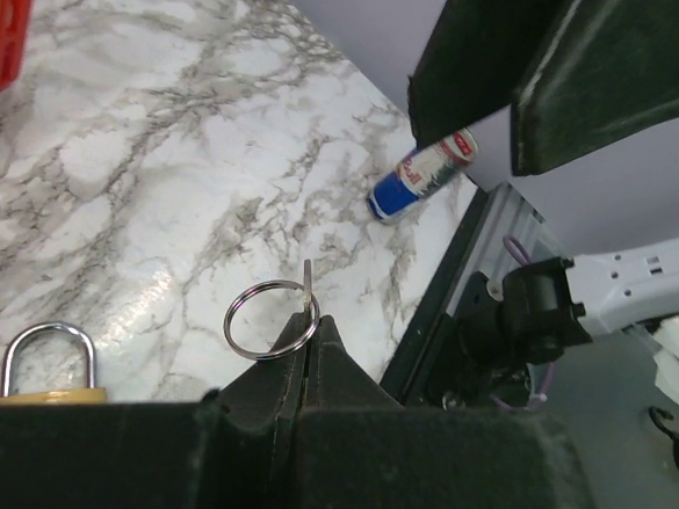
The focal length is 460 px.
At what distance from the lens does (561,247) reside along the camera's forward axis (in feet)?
2.397

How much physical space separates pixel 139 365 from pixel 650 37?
0.352 metres

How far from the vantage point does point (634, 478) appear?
580mm

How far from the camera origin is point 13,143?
1.178 feet

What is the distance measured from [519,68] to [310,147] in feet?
1.460

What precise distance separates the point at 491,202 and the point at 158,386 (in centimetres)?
53.8

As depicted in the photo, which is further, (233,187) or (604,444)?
(604,444)

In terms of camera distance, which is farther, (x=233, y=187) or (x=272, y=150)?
(x=272, y=150)

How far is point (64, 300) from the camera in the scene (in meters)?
0.329

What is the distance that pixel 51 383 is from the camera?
30.3 centimetres

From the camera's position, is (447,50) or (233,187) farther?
(233,187)

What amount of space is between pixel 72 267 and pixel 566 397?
57.8cm

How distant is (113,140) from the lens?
0.406 meters

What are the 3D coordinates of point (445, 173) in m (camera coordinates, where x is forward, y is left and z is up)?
(0.462, -0.106, 0.082)

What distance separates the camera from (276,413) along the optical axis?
7.2cm

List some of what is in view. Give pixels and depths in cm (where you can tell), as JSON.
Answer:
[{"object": "key", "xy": [308, 283]}, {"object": "table", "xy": [134, 181], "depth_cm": 40.0}]

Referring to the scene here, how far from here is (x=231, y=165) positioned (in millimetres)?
464

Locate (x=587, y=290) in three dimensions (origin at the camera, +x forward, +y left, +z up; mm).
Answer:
(395, -216, -31)
